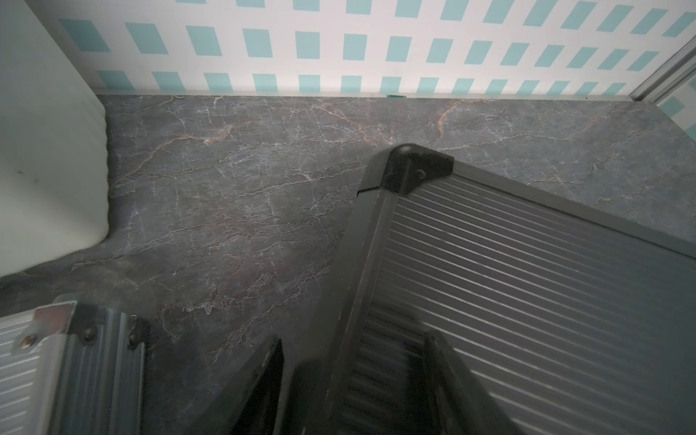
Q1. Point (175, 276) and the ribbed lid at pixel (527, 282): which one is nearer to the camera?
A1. the ribbed lid at pixel (527, 282)

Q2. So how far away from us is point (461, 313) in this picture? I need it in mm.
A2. 112 millimeters

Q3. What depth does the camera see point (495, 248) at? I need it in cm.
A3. 13.2 centimeters

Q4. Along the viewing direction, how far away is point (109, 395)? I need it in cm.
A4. 13.0 centimeters

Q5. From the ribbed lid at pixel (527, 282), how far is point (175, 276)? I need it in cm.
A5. 24.0 centimeters

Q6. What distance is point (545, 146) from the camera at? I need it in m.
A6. 0.328 meters

